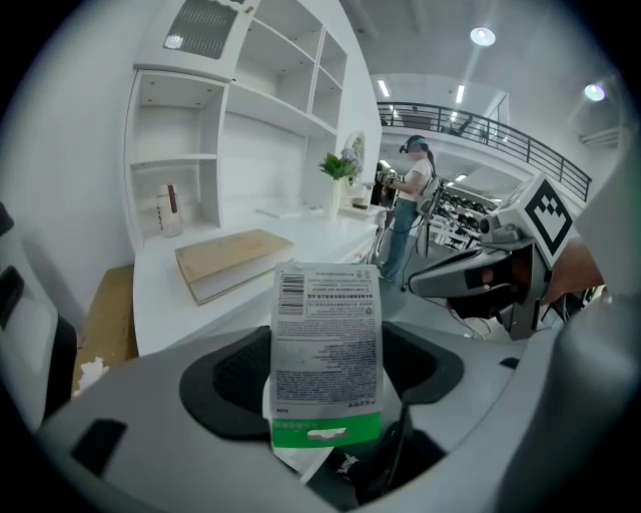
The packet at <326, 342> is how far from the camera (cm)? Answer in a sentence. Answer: The camera is 9.3 cm from the packet at <326, 342>.
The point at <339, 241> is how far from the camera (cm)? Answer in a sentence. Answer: The camera is 51.0 cm from the point at <339, 241>.
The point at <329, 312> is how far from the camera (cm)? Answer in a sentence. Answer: The camera is 9.8 cm from the point at <329, 312>.
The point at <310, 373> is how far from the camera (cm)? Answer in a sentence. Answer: The camera is 8.6 cm from the point at <310, 373>.
